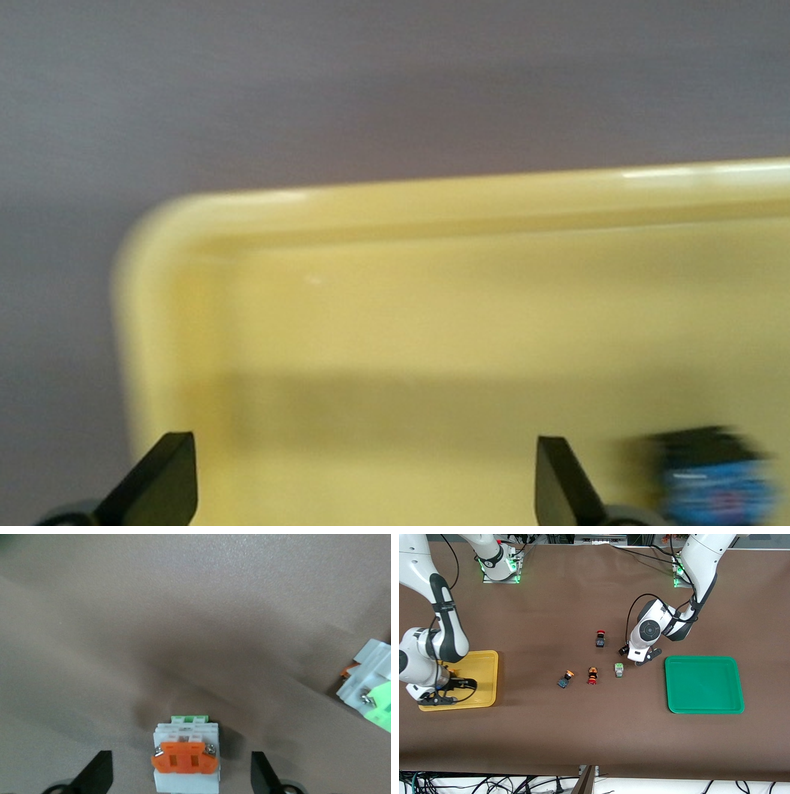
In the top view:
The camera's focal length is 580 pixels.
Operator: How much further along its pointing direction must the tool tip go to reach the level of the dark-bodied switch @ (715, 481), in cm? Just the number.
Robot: 4.0
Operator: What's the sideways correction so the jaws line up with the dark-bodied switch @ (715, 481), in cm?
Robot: 12.2 to the right
